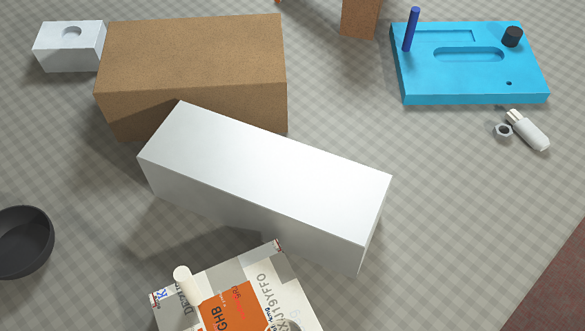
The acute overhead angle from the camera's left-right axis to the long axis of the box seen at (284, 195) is 24 degrees.
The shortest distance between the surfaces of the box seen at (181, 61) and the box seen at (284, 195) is 0.6cm.
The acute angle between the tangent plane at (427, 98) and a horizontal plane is 90 degrees.
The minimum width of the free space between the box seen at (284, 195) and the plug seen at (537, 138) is 17.2cm.
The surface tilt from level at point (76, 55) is 90 degrees.
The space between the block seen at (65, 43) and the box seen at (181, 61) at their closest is 3.1cm.
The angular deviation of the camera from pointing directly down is 34 degrees.
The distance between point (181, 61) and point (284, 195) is 17.2cm.
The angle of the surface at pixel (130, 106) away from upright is 0 degrees.
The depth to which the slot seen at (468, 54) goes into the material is 0.8cm.
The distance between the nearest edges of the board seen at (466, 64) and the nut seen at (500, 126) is 3.3cm.
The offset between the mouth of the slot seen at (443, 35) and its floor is 0.3cm.
